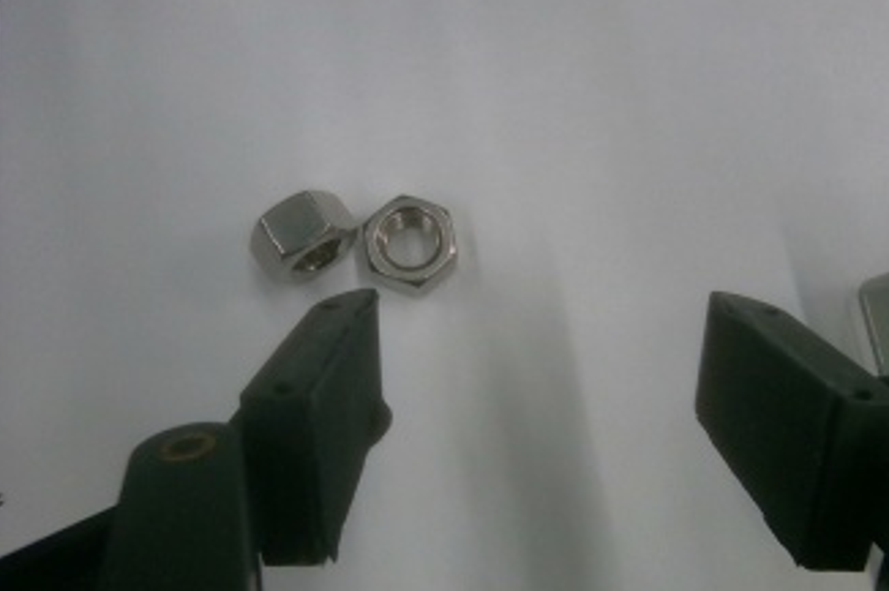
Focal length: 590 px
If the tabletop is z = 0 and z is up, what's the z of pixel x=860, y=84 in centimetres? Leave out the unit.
0.0
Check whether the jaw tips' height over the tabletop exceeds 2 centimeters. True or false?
true
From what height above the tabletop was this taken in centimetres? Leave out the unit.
14.4
